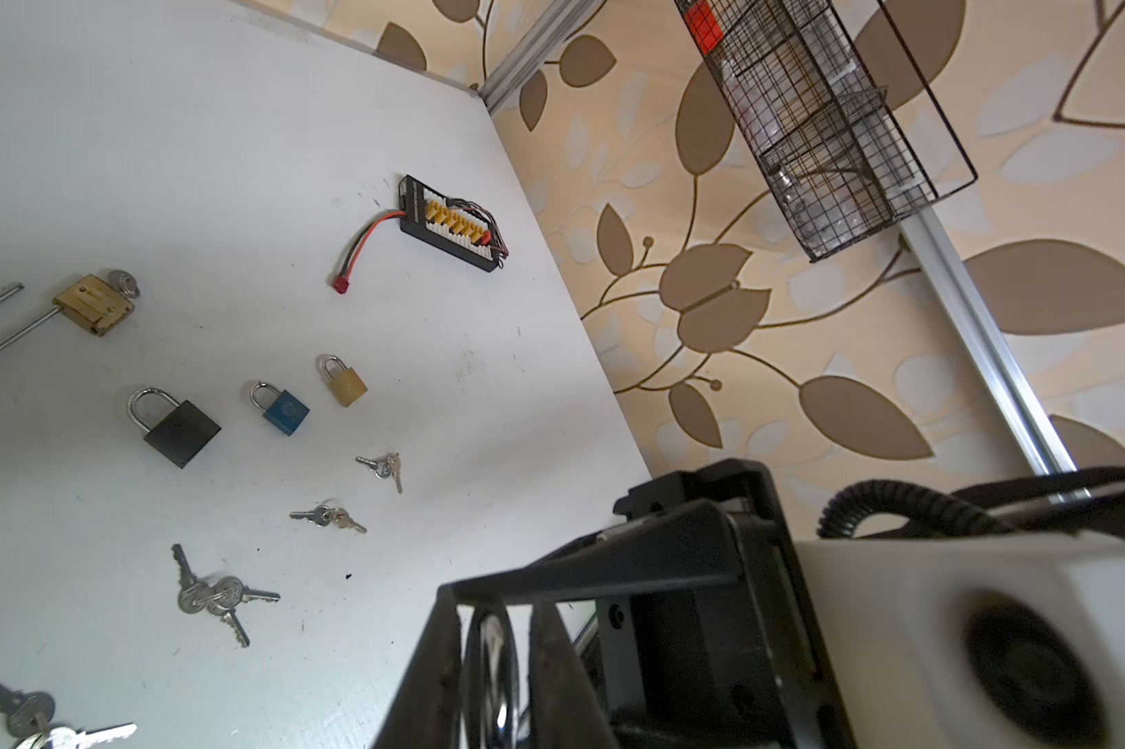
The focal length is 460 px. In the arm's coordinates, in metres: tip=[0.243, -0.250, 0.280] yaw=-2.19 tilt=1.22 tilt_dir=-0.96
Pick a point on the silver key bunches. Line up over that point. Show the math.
Silver key bunches: at (215, 596)
Going straight down, the gripper lands at: (469, 635)
Offset right in the image ≈ 0.010 m, after correcting for the viewing angle (in raw pixels, the point is left of the landing spot)
Offset up in the image ≈ 0.044 m
Image right, in the arm's axes = (cos(yaw), sin(yaw)) = (cos(-2.19), sin(-2.19)) = (-0.580, -0.814)
Image up, in the arm's axes = (-sin(yaw), cos(yaw)) = (0.814, -0.580)
Move = offset right × image right + offset up × image up = 0.010 × (-0.580, -0.814) + 0.044 × (0.814, -0.580) = (0.030, -0.034) m
Target = tip + move = (0.243, -0.250) + (0.030, -0.034) = (0.273, -0.284) m
Length of the move = √(0.030² + (-0.034)²) = 0.045 m
Lined up to begin with (within 0.02 m)? 0.045 ≥ 0.02, so no
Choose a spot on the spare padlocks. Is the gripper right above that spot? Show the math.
Spare padlocks: at (180, 425)
Going straight down, the gripper lands at: (469, 635)
Offset right in the image ≈ -0.043 m
Offset up in the image ≈ 0.130 m
Image right, in the arm's axes = (cos(yaw), sin(yaw)) = (cos(-2.19), sin(-2.19)) = (-0.580, -0.814)
Image up, in the arm's axes = (-sin(yaw), cos(yaw)) = (0.814, -0.580)
Move = offset right × image right + offset up × image up = -0.043 × (-0.580, -0.814) + 0.130 × (0.814, -0.580) = (0.131, -0.040) m
Target = tip + move = (0.243, -0.250) + (0.131, -0.040) = (0.374, -0.290) m
Length of the move = √(0.131² + (-0.040)²) = 0.137 m
Lined up (within 0.02 m)? 0.137 ≥ 0.02, so no
